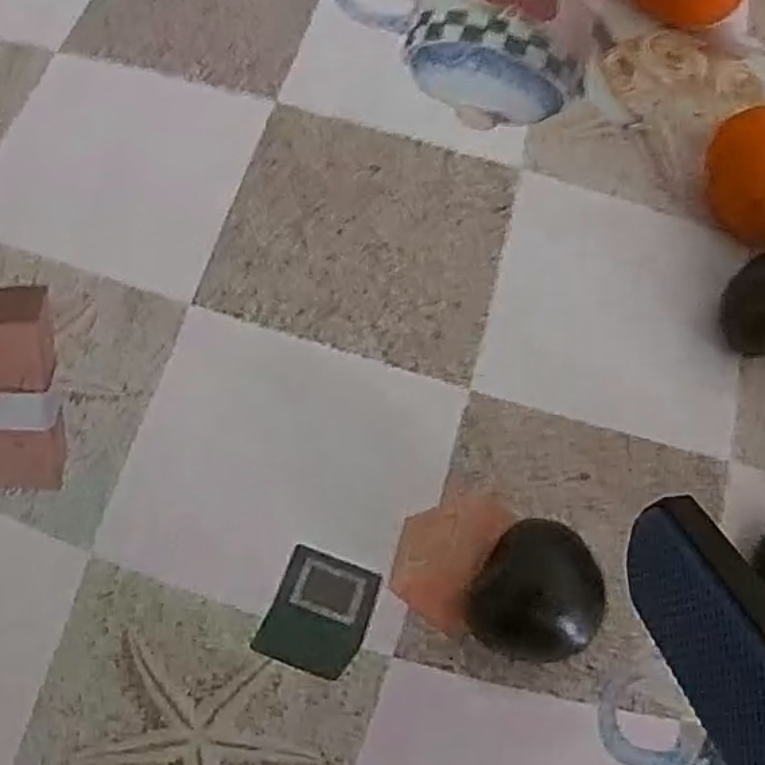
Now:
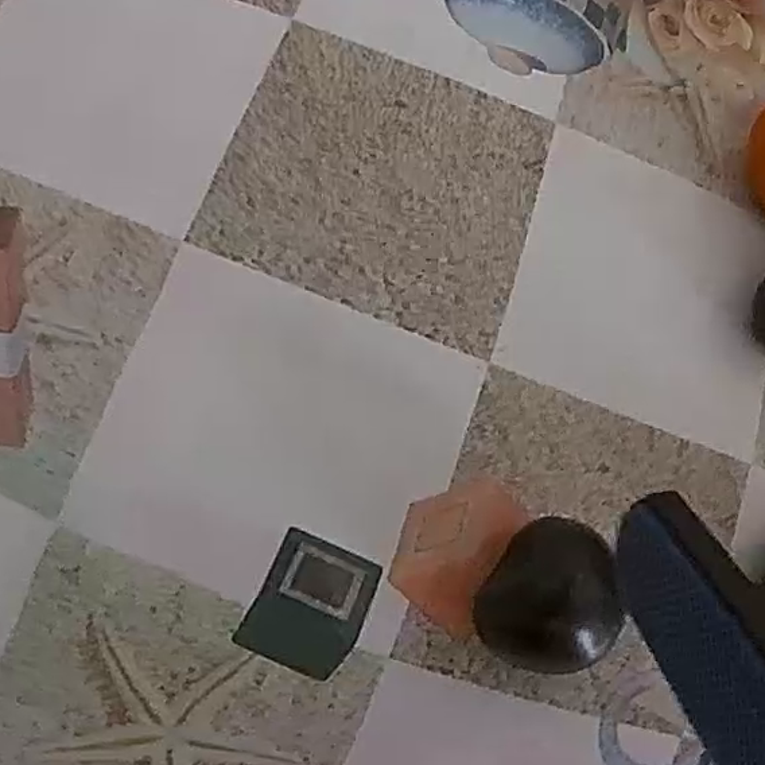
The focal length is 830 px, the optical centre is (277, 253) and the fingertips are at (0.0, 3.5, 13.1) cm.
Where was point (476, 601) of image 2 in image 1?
[466, 600]
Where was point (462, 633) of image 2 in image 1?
[458, 632]
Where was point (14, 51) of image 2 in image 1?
[34, 150]
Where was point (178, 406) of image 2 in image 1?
[193, 445]
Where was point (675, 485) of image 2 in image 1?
[662, 488]
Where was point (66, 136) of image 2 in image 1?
[84, 221]
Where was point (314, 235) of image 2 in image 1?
[305, 289]
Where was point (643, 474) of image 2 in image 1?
[623, 478]
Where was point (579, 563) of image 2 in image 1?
[558, 559]
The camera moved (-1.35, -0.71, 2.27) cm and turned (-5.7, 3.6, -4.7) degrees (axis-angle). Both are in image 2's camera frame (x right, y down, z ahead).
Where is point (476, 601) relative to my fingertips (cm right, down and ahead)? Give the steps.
Match in image 1: (466, 600)
Lens distortion: noticeable, but triangulation still works here
With the camera's turn undone = (466, 600) rotated by (5.7, -3.6, 4.7) degrees = (382, 515)
Parallax in x = 382 - 476 = -94 px
Pixels from centre = 382 - 277 = 105 px
Depth = (focal length · move right - pixels from centre · move ahead) / parallax = (830 · (-1.35) - 105 · 2.27) / (-94) = (-1120.5 - 238.35) / (-94) = -1358.85 / (-94) = 14.5 cm
Right of the camera ≈ 3.8 cm
Down from the camera ≈ 6.6 cm
From the fingertips = (right, down, depth) - fingertips = (3.8, 6.6, 14.5) - (0.0, 3.5, 13.1) = (3.8, 3.1, 1.4) cm
Would closing now pinch that exact spot? no
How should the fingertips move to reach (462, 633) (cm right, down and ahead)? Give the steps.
Match in image 1: (458, 632)
Lens distortion: noticeable, but triangulation still works here
With the camera's turn undone = (458, 632) rotated by (5.7, -3.6, 4.7) degrees = (371, 544)
Parallax in x = 371 - 462 = -91 px
Pixels from centre = 371 - 277 = 94 px
Depth = (focal length · move right - pixels from centre · move ahead) / parallax = (830 · (-1.35) - 94 · 2.27) / (-91) = (-1120.5 - 213.38) / (-91) = -1333.88 / (-91) = 14.7 cm
Right of the camera ≈ 3.6 cm
Down from the camera ≈ 7.5 cm
From the fingertips = (right, down, depth) - fingertips = (3.6, 7.5, 14.7) - (0.0, 3.5, 13.1) = (3.6, 4.0, 1.6) cm
Would closing now pinch that exact spot? no
